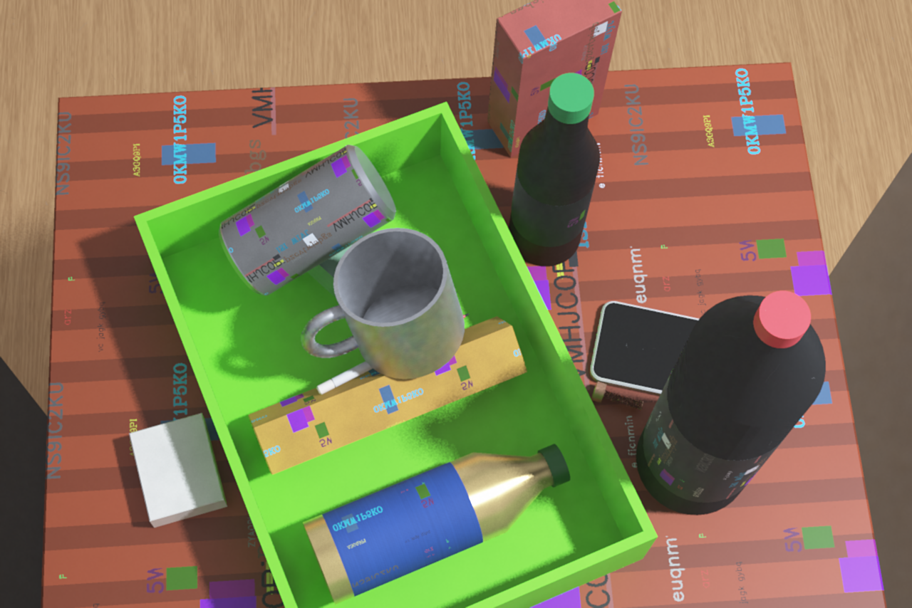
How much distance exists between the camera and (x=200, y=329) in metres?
1.172

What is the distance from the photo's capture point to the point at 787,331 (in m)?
0.853

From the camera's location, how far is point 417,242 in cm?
107.9

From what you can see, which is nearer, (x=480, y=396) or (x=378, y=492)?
(x=378, y=492)

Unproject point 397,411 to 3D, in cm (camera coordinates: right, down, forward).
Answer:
(-4.4, 8.1, 111.1)

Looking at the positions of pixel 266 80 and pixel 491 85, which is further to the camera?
pixel 266 80

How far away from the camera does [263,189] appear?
3.806 ft

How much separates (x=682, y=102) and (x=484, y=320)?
0.868 feet

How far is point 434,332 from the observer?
1060mm

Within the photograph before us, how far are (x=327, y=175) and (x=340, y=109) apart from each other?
179 mm

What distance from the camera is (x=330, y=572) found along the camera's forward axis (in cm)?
104.3

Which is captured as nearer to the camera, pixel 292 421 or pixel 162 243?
pixel 292 421

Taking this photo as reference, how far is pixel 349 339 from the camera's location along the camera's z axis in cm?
109.7

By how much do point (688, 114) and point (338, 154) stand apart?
33.2 cm

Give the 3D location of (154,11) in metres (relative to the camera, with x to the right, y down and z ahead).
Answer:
(-0.477, -0.464, 2.336)

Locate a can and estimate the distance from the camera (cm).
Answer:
[306, 221], 108.7 cm

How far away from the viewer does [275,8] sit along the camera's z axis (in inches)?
92.23

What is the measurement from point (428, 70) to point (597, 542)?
4.326 feet
